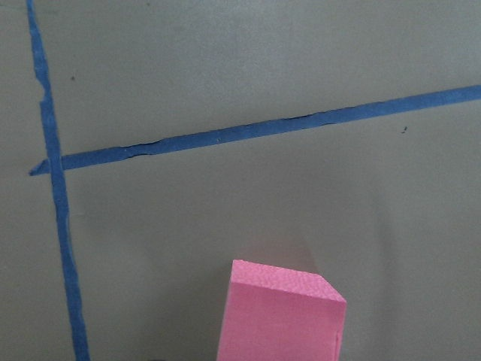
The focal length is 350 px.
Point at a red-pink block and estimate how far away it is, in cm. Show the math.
Pixel: (284, 313)
Edge pixels: (225, 309), (342, 329)
Size in pixels = √((342 − 225)² + (329 − 309)²) = 119 px
True size ≈ 6.0 cm
Depth = focal length × true size / size in pixels = 350 × 6.0 / 119 = 17.6 cm
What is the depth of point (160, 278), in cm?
23.7
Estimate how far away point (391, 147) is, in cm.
24.1
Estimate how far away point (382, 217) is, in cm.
23.9
